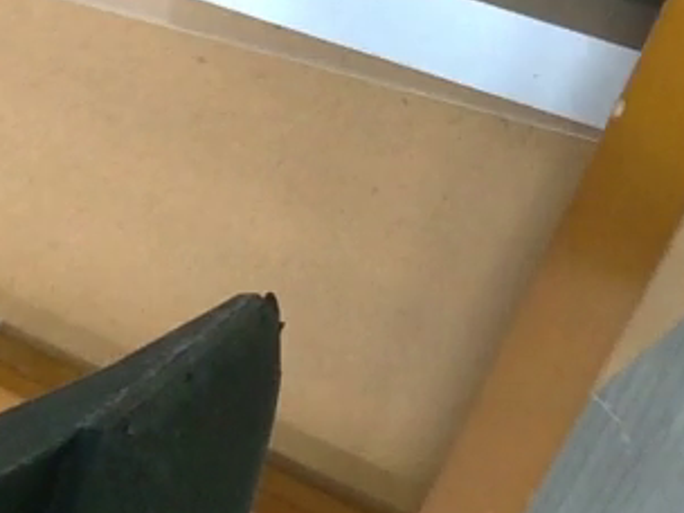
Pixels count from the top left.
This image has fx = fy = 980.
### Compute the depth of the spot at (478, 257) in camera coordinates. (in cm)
20.6

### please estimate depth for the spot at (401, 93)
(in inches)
7.8

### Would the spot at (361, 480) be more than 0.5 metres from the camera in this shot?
no

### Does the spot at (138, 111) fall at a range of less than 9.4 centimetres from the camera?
no

